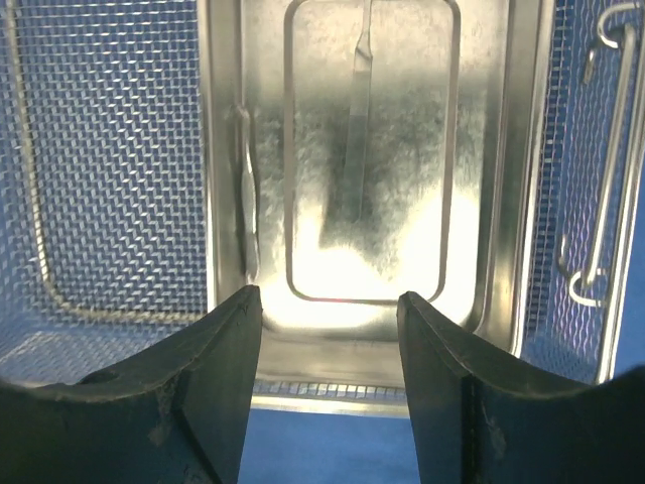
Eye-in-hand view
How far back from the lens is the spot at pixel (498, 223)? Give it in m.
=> The camera is 0.243 m from the spot at pixel (498, 223).
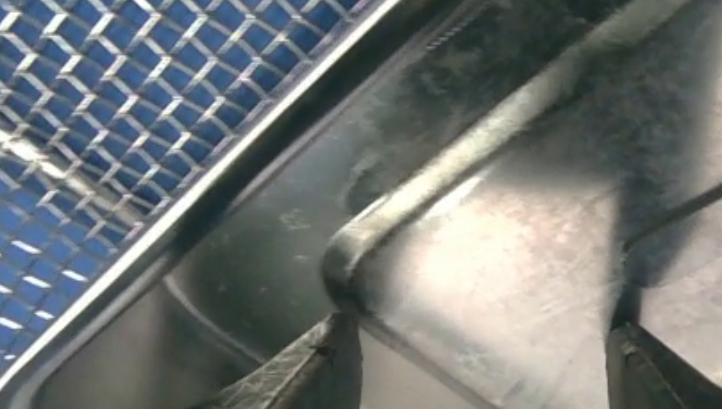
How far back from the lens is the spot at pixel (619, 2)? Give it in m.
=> The camera is 0.104 m from the spot at pixel (619, 2).
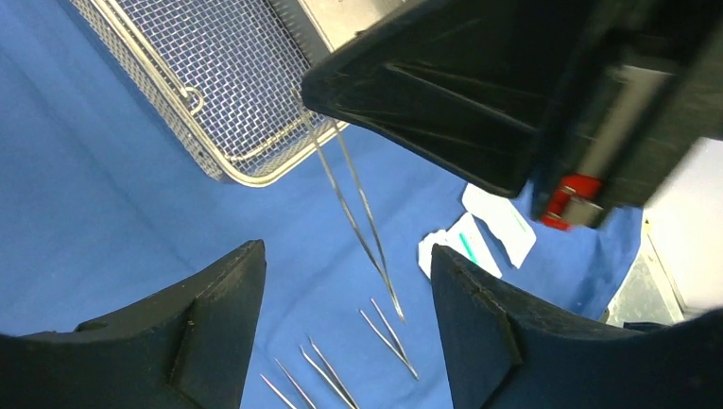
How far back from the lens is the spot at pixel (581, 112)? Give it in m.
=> The camera is 0.089 m from the spot at pixel (581, 112).
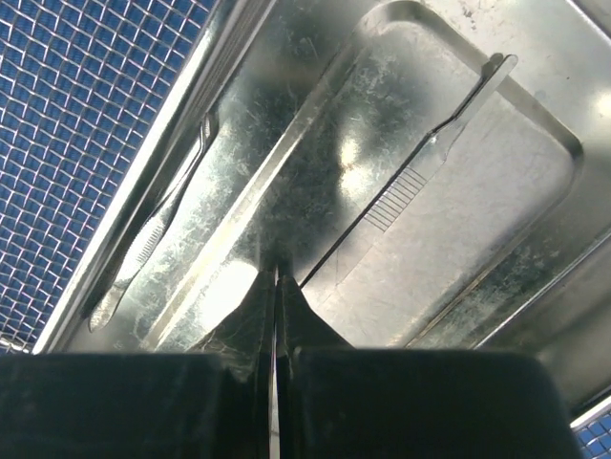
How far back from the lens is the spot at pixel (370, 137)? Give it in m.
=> The camera is 0.132 m from the spot at pixel (370, 137).
